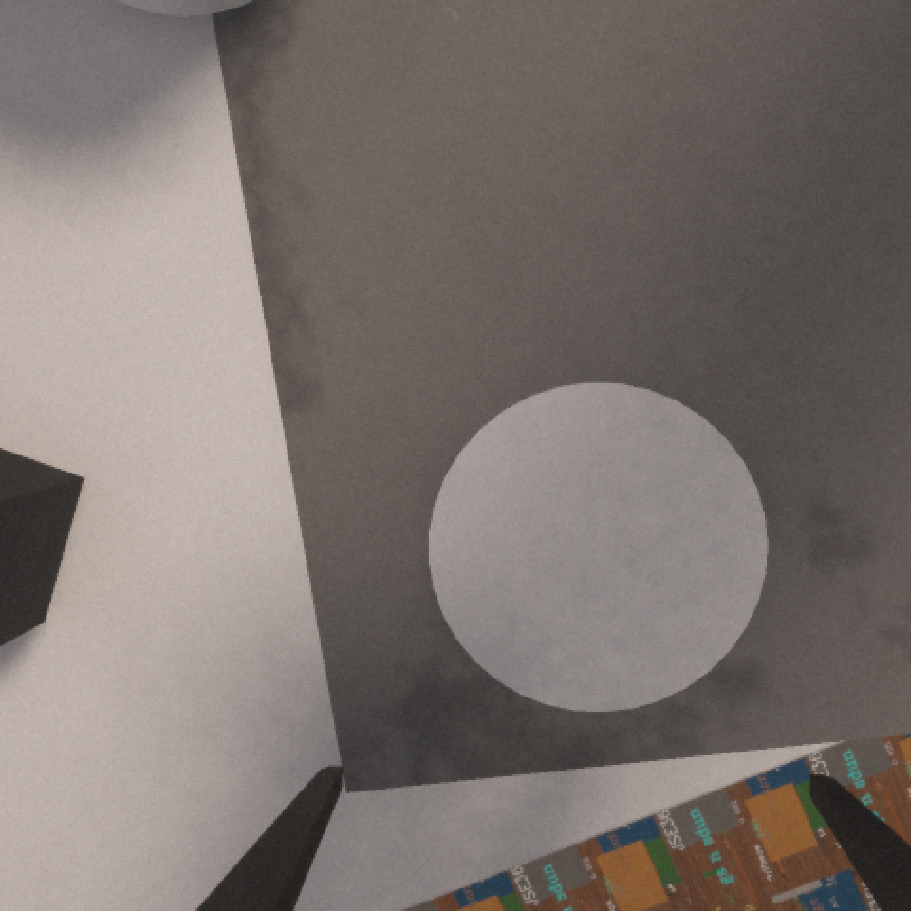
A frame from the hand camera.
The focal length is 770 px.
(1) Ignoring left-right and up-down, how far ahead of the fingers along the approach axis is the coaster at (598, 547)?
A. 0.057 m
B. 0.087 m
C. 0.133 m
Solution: B. 0.087 m
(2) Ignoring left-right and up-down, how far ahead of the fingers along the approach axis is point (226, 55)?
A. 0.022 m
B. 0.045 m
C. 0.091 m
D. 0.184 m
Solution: C. 0.091 m
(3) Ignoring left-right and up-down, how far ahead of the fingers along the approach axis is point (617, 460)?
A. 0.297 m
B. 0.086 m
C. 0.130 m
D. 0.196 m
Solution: B. 0.086 m
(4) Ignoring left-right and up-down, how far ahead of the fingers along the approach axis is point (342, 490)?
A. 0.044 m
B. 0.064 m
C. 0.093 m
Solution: C. 0.093 m
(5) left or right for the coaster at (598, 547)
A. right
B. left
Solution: A. right
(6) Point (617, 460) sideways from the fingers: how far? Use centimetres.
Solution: right by 1.7 cm
